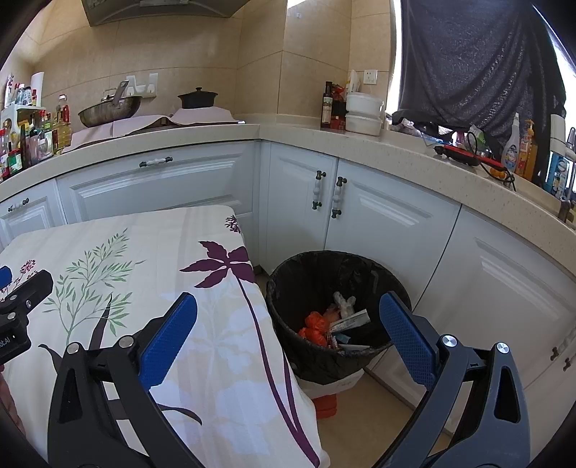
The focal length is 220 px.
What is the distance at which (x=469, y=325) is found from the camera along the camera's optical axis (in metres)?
0.337

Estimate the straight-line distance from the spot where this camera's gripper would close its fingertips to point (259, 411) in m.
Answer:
0.117

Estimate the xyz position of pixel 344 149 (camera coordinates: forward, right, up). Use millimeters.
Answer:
(503, 135, 201)

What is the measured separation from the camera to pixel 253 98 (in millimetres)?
994

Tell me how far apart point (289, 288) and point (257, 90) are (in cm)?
98.2

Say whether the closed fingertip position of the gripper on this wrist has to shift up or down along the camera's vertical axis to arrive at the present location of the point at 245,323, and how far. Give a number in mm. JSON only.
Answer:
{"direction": "down", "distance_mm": 64}

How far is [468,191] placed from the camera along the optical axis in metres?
0.293

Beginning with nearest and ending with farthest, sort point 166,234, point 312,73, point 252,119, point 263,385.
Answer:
point 263,385 < point 166,234 < point 312,73 < point 252,119

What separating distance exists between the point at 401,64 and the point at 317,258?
1.108m

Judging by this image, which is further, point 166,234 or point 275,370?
point 166,234

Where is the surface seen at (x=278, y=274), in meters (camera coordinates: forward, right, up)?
(0.416, -0.020, -0.081)

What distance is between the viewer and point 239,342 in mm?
203

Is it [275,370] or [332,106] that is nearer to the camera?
[275,370]

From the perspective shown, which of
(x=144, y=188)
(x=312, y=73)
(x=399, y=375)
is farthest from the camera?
(x=312, y=73)

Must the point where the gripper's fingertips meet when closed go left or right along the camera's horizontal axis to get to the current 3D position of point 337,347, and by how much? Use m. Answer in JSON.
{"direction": "right", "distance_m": 0.094}

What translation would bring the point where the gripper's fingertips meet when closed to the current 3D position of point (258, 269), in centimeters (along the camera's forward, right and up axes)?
(99.4, -15.9, -15.6)

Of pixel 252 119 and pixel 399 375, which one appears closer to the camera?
pixel 399 375

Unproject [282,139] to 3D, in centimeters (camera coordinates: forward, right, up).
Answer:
(69.4, -2.1, 30.5)

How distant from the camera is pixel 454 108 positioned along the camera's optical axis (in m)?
0.650

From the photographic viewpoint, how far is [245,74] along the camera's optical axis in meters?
1.004

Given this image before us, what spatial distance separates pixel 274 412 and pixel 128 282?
0.254 metres

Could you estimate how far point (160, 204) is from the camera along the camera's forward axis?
2.266 ft

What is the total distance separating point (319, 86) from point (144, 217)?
976mm

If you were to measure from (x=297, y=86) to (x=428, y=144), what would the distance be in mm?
633

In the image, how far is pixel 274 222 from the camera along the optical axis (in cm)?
89.7

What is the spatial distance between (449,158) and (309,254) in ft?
1.954

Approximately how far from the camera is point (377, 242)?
524mm
